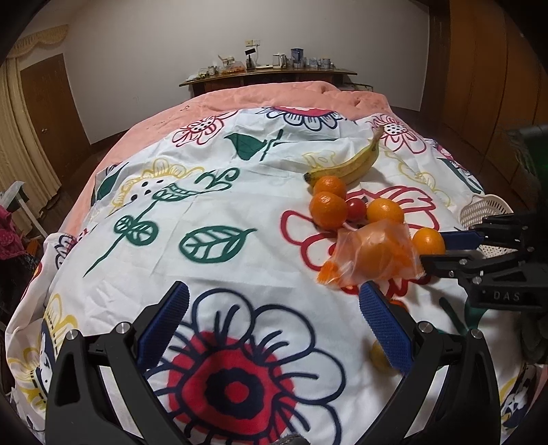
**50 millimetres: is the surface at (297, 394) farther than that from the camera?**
Yep

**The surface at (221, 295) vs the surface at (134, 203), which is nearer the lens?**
The surface at (221, 295) is closer.

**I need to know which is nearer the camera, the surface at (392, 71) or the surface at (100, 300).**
The surface at (100, 300) is nearer the lens.

